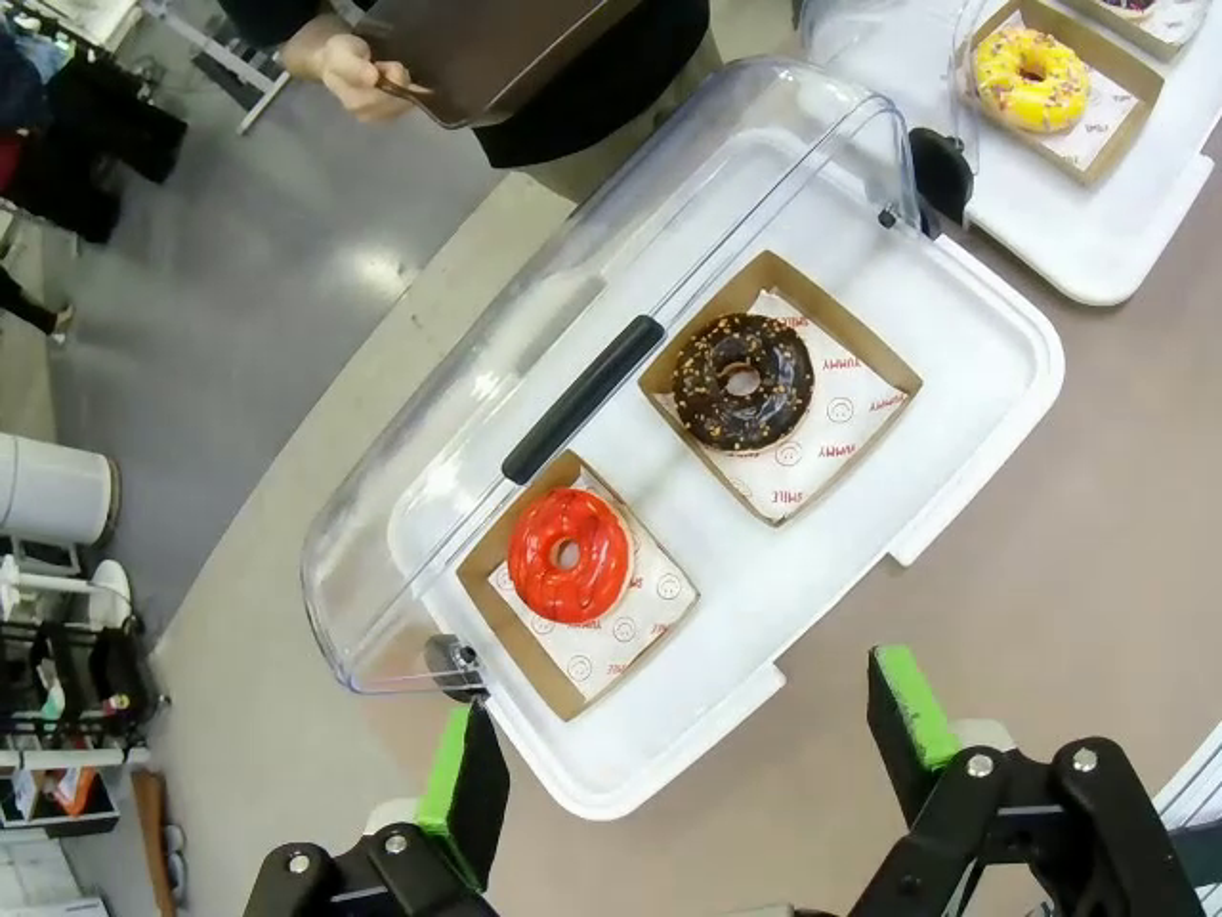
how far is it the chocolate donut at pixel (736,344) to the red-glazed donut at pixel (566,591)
Roughly 0.197 m
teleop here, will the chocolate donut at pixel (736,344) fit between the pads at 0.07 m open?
No
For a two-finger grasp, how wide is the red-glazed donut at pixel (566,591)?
Roughly 0.086 m
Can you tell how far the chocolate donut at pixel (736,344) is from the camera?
Roughly 0.439 m
